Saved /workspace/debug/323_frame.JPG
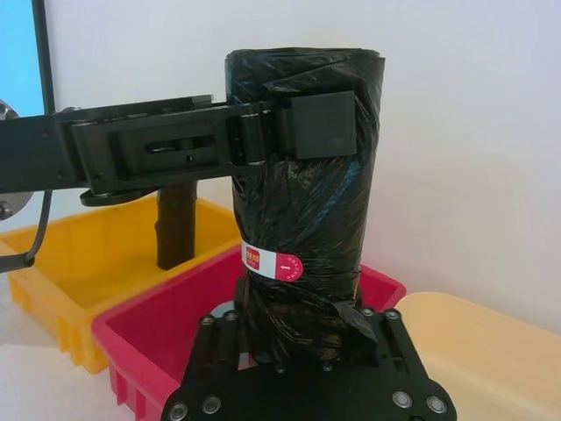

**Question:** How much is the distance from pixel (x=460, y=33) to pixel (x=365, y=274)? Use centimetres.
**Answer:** About 26.2 centimeters apart.

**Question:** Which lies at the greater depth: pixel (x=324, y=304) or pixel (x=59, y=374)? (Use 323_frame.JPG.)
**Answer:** Pixel (x=59, y=374) lies farther out.

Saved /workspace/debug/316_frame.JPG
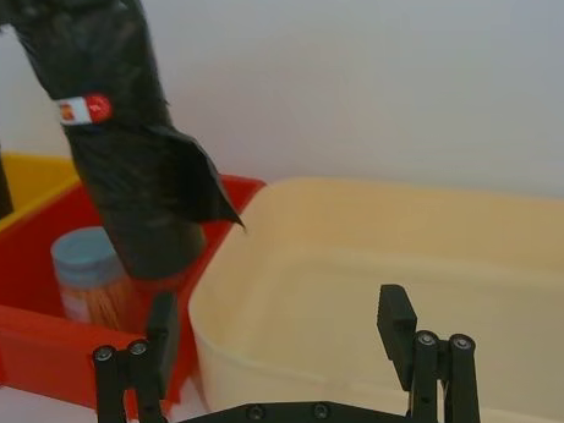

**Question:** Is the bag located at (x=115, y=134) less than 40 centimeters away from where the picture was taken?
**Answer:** Yes.

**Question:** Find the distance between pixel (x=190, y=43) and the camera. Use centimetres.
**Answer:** It's 48.1 centimeters away.

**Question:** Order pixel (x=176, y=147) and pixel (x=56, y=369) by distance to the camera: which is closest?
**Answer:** It looks like pixel (x=176, y=147) is nearer.

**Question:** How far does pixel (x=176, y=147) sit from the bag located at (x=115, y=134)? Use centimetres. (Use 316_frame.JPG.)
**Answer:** Approximately 3.0 centimeters.

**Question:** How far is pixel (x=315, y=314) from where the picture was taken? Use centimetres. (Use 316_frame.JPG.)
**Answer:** About 38.5 centimeters from the camera.

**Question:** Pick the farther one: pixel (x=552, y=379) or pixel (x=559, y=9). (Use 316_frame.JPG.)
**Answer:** I'd go with pixel (x=559, y=9).

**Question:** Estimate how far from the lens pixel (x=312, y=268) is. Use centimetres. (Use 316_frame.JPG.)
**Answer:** Roughly 43.7 centimeters.

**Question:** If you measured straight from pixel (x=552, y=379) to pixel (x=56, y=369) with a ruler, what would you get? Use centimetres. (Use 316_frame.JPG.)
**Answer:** It's about 32.1 centimeters.

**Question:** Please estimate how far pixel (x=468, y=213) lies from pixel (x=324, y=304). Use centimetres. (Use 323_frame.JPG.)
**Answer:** Straight line: 30.6 centimeters.

